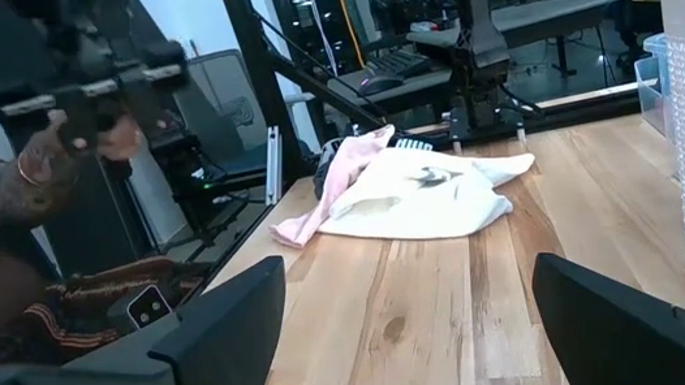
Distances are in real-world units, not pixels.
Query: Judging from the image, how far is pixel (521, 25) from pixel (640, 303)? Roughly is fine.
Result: 89 centimetres
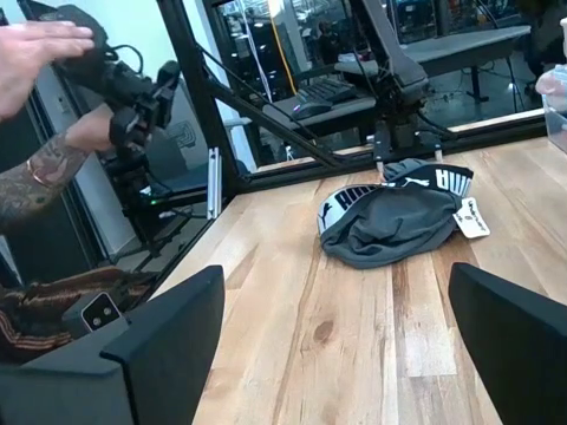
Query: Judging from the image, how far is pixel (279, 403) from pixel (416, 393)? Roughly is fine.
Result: 10 centimetres
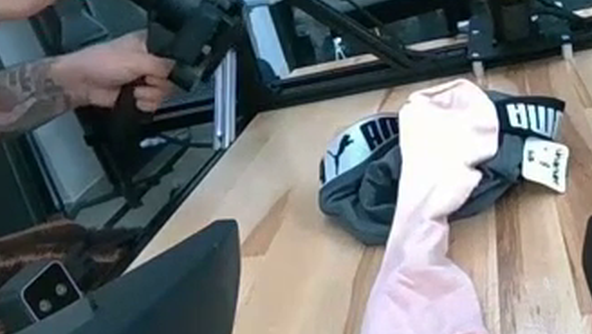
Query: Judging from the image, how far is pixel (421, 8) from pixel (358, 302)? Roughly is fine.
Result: 82 centimetres
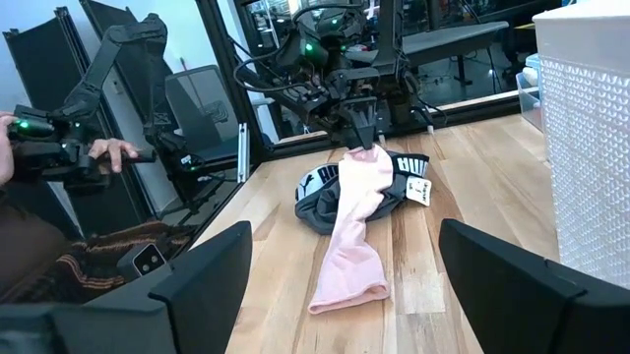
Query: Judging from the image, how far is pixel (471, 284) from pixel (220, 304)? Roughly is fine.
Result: 7 centimetres
